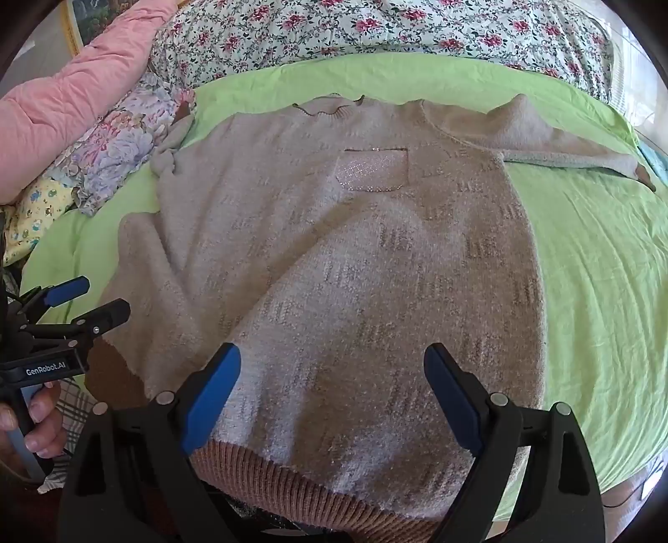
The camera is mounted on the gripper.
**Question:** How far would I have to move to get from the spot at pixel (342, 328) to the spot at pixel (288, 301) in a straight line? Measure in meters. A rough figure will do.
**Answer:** 0.04 m

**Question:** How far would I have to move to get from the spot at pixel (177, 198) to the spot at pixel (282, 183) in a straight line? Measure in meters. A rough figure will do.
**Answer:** 0.15 m

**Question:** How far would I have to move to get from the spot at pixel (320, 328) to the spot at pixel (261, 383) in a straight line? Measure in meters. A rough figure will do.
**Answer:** 0.05 m

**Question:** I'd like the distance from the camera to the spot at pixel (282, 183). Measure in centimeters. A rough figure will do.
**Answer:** 26 cm

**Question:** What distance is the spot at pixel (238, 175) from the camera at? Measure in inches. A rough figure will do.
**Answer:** 11 in

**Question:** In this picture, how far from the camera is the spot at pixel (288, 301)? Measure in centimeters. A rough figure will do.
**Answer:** 16 cm

